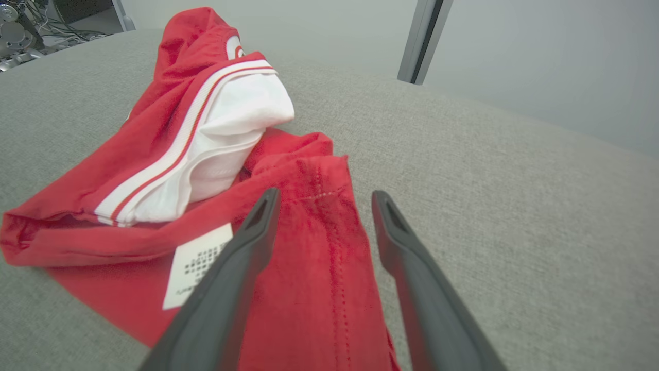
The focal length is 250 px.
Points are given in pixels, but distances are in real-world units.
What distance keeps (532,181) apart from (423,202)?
0.346 feet

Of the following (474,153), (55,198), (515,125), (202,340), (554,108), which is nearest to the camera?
(202,340)

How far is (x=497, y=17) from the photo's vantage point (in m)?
0.459

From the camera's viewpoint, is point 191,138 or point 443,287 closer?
point 443,287

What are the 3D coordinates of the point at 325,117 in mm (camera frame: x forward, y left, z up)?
(242, 3, 62)

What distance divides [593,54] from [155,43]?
0.738m

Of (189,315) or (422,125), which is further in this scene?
(422,125)

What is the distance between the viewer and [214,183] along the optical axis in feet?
0.478

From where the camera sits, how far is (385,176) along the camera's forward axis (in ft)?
0.631

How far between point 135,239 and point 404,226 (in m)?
0.123

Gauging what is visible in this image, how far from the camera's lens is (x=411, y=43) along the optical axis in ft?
1.818

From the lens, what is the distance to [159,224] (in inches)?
5.25

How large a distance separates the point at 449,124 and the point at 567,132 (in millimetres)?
162

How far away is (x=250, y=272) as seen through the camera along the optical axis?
75mm

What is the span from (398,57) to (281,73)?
0.383m

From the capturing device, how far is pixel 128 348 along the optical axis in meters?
0.115

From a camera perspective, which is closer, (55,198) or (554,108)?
(55,198)

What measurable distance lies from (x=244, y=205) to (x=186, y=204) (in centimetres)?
3.8

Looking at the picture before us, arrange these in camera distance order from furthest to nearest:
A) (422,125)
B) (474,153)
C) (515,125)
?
(515,125) → (422,125) → (474,153)

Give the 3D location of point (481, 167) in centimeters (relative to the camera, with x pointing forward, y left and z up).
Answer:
(20.9, -12.9, 1.3)

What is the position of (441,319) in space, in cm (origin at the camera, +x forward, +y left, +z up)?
(6.0, -2.8, -3.3)

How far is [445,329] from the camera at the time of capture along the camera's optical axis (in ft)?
0.192

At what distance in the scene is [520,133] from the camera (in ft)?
0.866
